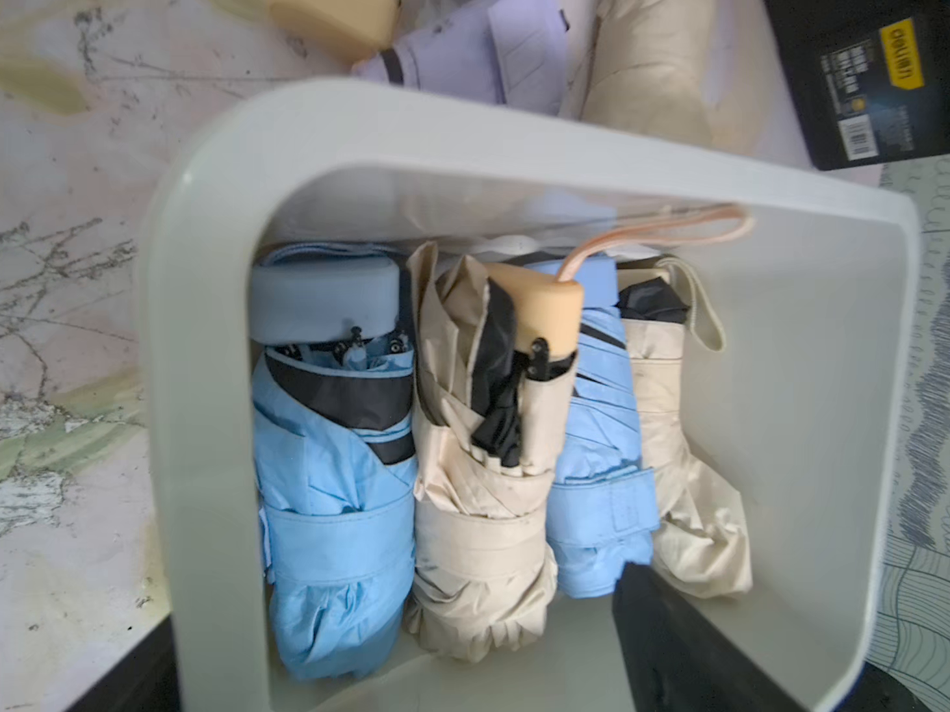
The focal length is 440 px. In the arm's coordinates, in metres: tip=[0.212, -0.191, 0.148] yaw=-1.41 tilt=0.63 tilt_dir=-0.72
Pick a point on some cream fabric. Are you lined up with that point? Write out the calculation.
Cream fabric: at (486, 568)
Spot straight below the gripper: (337, 485)
Offset right in the image ~ 0.055 m
Offset up in the image ~ -0.039 m
Image right, in the arm's axes = (cos(yaw), sin(yaw)) = (cos(-1.41), sin(-1.41)) = (0.160, -0.987)
Image up, in the arm's axes = (-sin(yaw), cos(yaw)) = (0.987, 0.160)
Move = offset right * image right + offset up * image up = 0.055 * (0.160, -0.987) + (-0.039) * (0.987, 0.160) = (-0.030, -0.061) m
Goal = tip + move = (0.212, -0.191) + (-0.030, -0.061) = (0.182, -0.252) m
Distance to move = sqrt((-0.030)**2 + (-0.061)**2) = 0.068 m
Lined up (within 0.02 m)? 0.068 >= 0.02, so no
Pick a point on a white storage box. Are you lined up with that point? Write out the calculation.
White storage box: at (334, 159)
Spot straight below the gripper: (337, 485)
Offset right in the image ~ -0.024 m
Offset up in the image ~ 0.079 m
Image right, in the arm's axes = (cos(yaw), sin(yaw)) = (cos(-1.41), sin(-1.41)) = (0.160, -0.987)
Image up, in the arm's axes = (-sin(yaw), cos(yaw)) = (0.987, 0.160)
Move = offset right * image right + offset up * image up = -0.024 * (0.160, -0.987) + 0.079 * (0.987, 0.160) = (0.074, 0.036) m
Goal = tip + move = (0.212, -0.191) + (0.074, 0.036) = (0.286, -0.155) m
Distance to move = sqrt(0.074**2 + 0.036**2) = 0.082 m
Lined up (within 0.02 m)? 0.082 >= 0.02, so no
